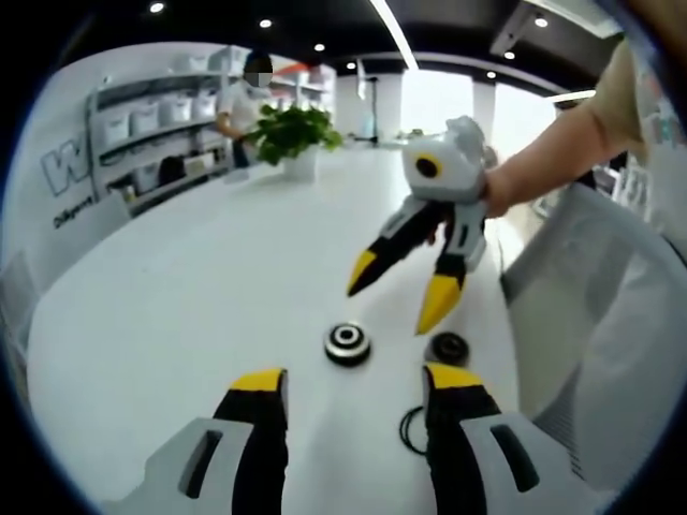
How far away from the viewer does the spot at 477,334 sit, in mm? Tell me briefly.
Around 208 mm.
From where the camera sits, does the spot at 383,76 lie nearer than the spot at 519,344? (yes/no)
no
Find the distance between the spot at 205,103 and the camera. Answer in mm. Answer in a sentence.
That's 1441 mm.
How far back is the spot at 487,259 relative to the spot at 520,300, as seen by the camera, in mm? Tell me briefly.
75 mm more distance.
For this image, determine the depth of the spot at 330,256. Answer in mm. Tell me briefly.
Around 337 mm.
